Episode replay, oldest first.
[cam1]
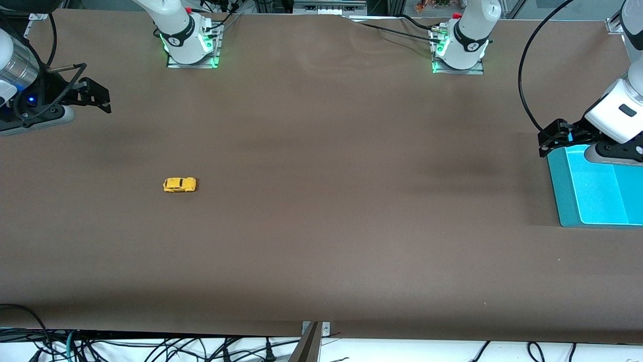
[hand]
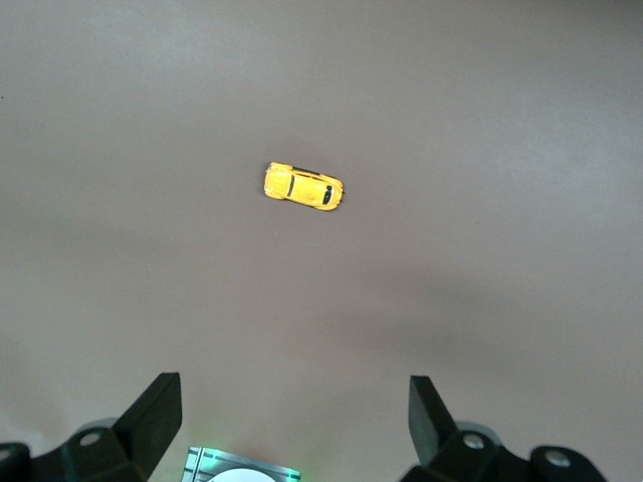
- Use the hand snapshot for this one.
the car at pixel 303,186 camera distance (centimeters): 51
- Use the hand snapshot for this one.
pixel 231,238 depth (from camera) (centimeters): 56
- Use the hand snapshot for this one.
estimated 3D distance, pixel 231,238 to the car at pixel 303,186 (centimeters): 14
